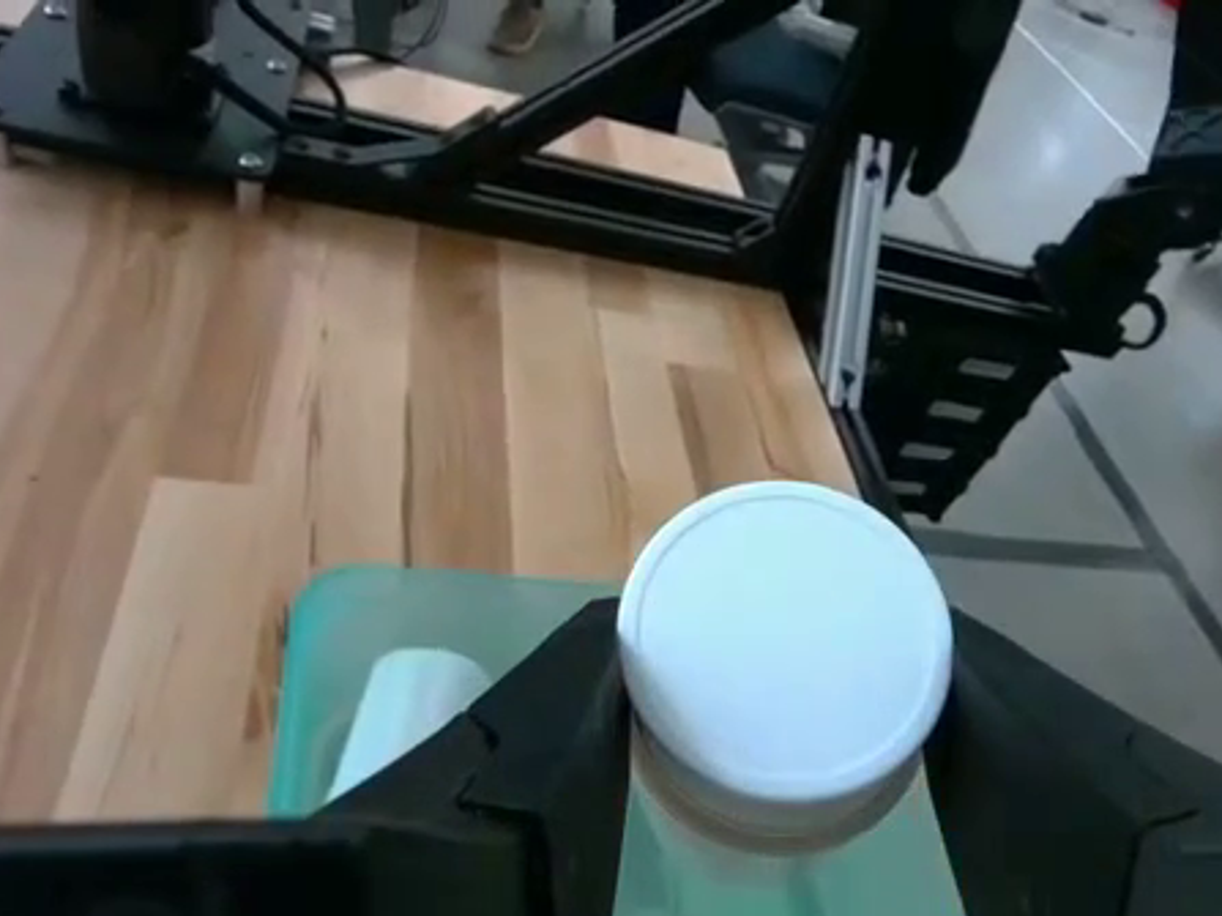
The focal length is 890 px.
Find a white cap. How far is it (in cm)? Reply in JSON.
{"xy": [788, 646], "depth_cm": 9.0}
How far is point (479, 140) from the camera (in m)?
0.476
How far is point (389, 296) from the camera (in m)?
0.447
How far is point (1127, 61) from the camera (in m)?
4.414
